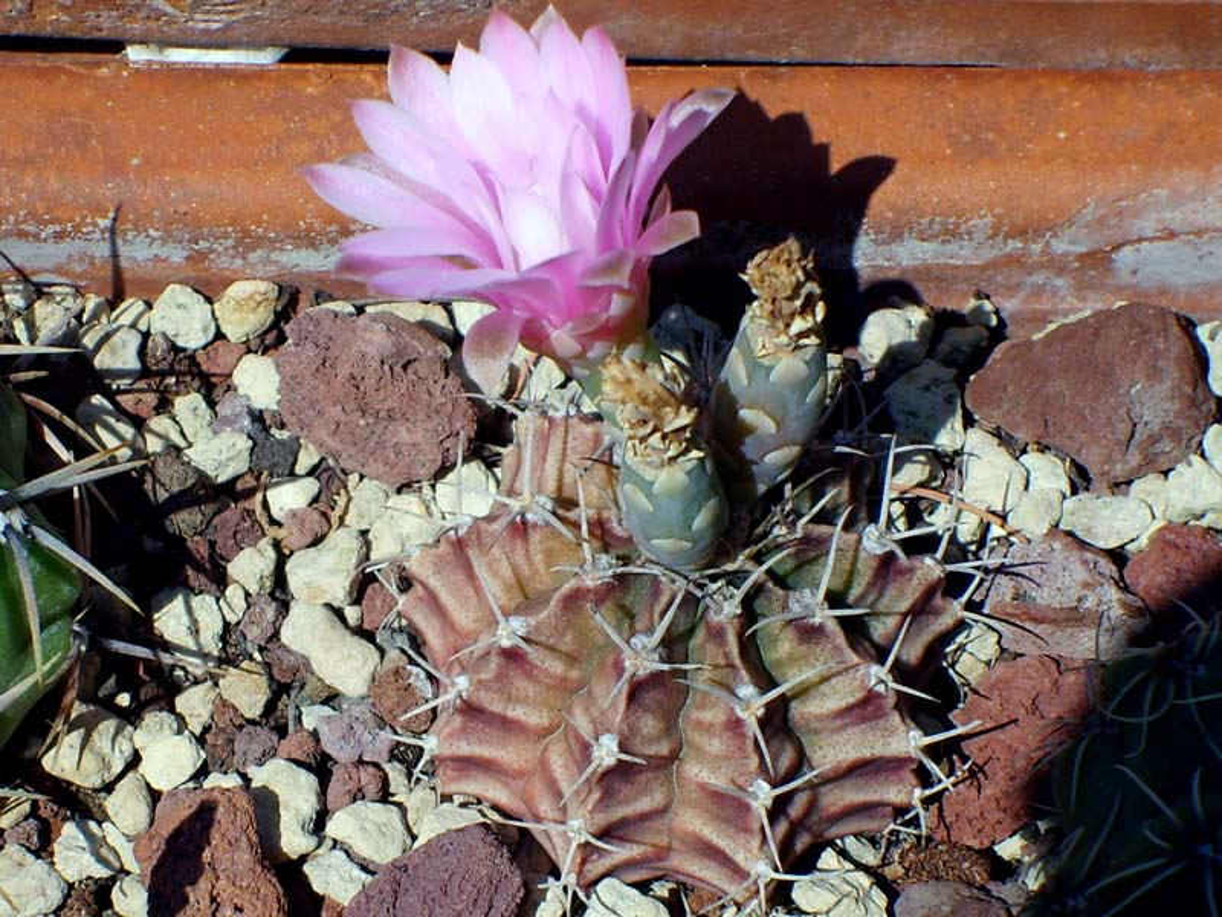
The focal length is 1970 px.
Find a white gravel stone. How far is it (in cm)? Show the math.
Location: (286, 809)
Opposite edges: (280, 758), (290, 859)
Size in the image = sqrt((290 - 280)**2 + (859 - 758)**2) = 101 px
Actual size ~ 1.2 cm
Distance = focal length * actual size / size in the image = 1970 * 1.2 / 101 = 23.4 cm
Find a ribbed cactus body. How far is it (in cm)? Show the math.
Location: (668, 688)
Opposite edges: (407, 619), (906, 743)
Size in the image = sqrt((906 - 407)**2 + (743 - 619)**2) = 514 px
Actual size ~ 5.5 cm
Distance = focal length * actual size / size in the image = 1970 * 5.5 / 514 = 21.1 cm
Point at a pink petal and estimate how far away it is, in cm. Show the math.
Location: (672, 141)
Opposite edges: (628, 211), (711, 89)
Size in the image = sqrt((711 - 628)**2 + (211 - 89)**2) = 148 px
Actual size ~ 1.4 cm
Distance = focal length * actual size / size in the image = 1970 * 1.4 / 148 = 18.6 cm
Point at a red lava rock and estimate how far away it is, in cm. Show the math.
Location: (1102, 392)
Opposite edges: (967, 388), (1212, 395)
Size in the image = sqrt((1212 - 967)**2 + (395 - 388)**2) = 245 px
Actual size ~ 3.2 cm
Distance = focal length * actual size / size in the image = 1970 * 3.2 / 245 = 25.7 cm
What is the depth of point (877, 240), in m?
0.260
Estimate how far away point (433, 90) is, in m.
0.196
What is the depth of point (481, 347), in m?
0.182
